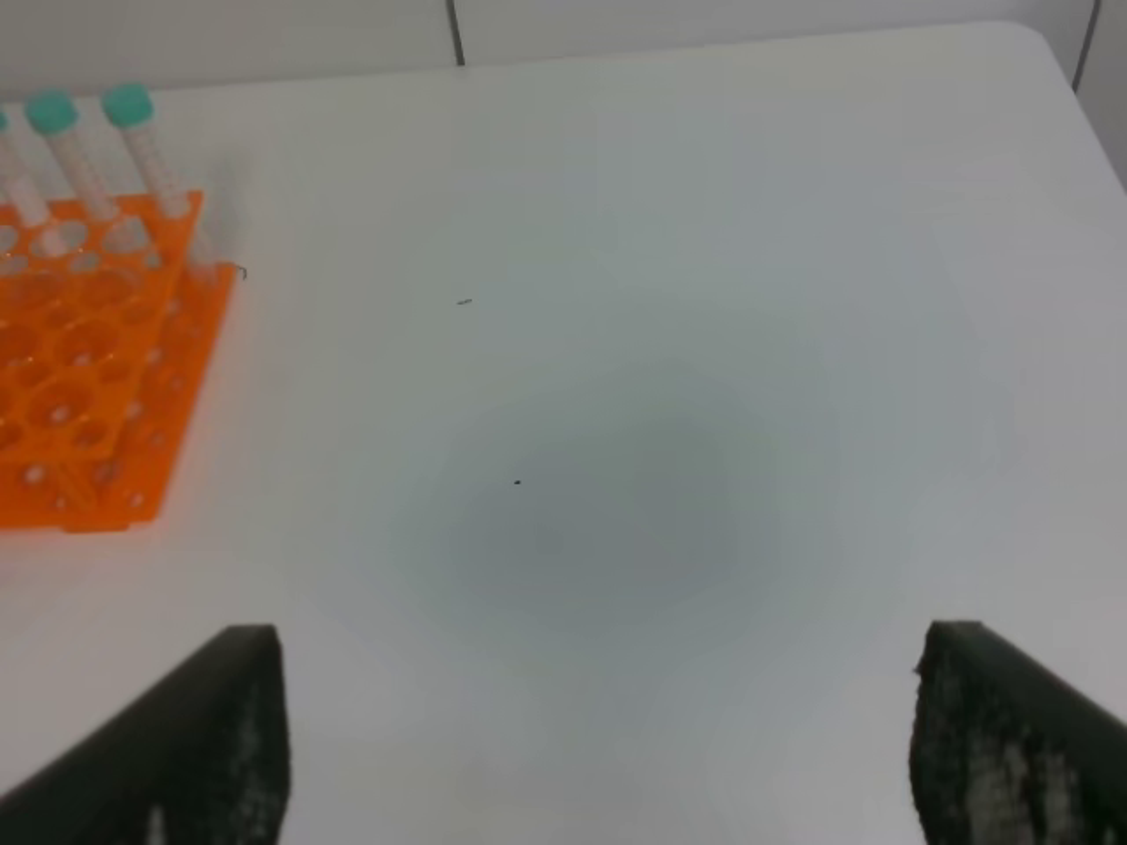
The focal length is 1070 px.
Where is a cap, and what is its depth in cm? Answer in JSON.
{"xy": [127, 104], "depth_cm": 48.6}
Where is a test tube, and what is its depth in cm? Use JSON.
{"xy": [18, 183], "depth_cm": 48.7}
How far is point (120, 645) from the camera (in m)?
0.435
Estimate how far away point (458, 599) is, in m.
0.437
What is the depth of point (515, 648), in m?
0.420
